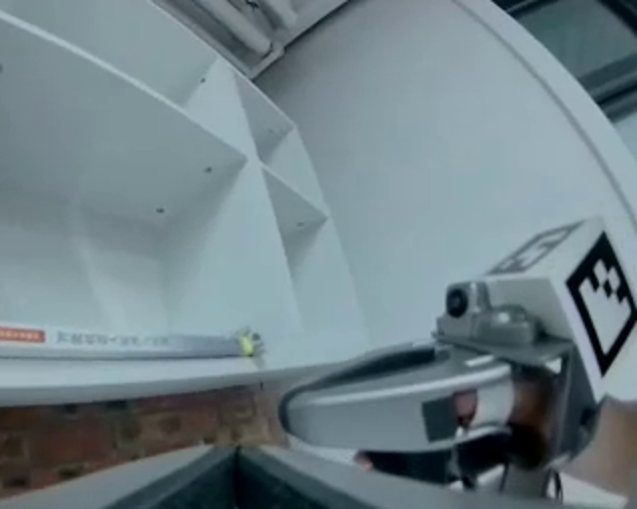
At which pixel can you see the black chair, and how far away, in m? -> This photo doesn't show any black chair.
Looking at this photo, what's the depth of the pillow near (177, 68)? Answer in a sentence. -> This photo doesn't show any pillow.
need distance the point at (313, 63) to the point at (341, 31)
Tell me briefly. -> Straight line: 0.205m.
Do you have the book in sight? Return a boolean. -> true
